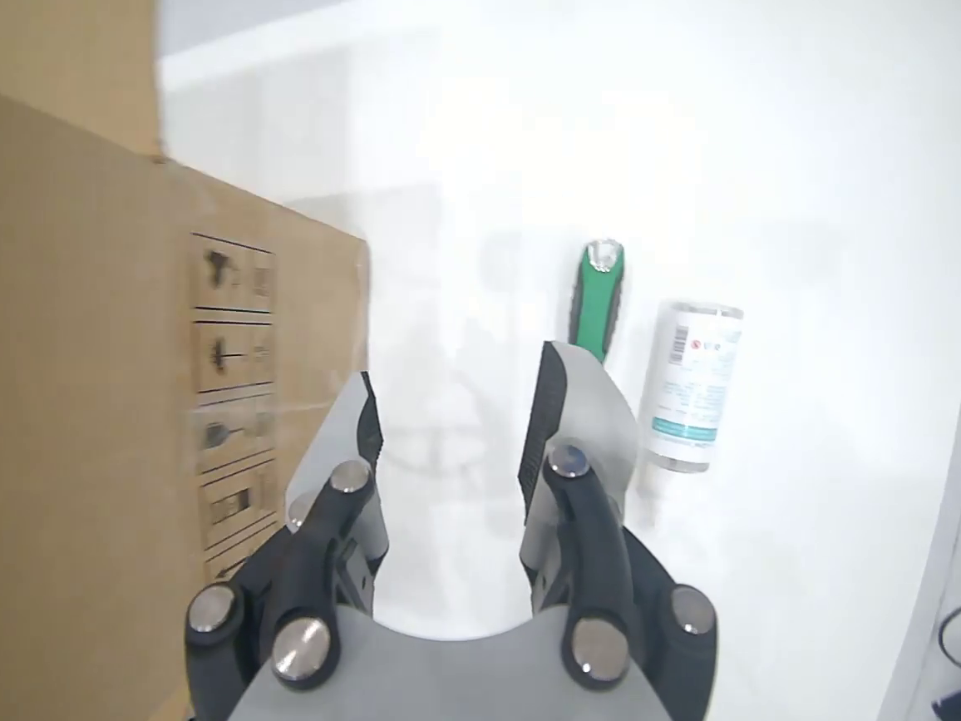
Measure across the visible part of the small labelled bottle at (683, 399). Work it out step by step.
True size ≈ 9.5 cm
Endpoints: (670, 470), (703, 304)
Size in the image = √((703 - 670)² + (470 - 304)²) = 169 px
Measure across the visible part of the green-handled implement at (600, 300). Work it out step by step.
True size ≈ 2.6 cm
Endpoints: (574, 296), (618, 303)
Size in the image = √((618 - 574)² + (303 - 296)²) = 45 px
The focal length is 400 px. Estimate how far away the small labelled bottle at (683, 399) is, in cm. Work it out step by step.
Depth = focal length · true size / size in the image = 400 · 9.5 / 169 = 22.5 cm
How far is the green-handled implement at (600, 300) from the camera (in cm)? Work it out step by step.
Depth = focal length · true size / size in the image = 400 · 2.6 / 45 = 23.1 cm
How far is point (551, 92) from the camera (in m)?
0.26
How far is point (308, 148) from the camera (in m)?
0.32
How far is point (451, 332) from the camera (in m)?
0.30
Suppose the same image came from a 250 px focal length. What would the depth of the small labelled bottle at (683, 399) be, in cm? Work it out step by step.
Depth = focal length · true size / size in the image = 250 · 9.5 / 169 = 14.1 cm
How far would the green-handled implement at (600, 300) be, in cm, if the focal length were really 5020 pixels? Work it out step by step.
Depth = focal length · true size / size in the image = 5020 · 2.6 / 45 = 290.0 cm
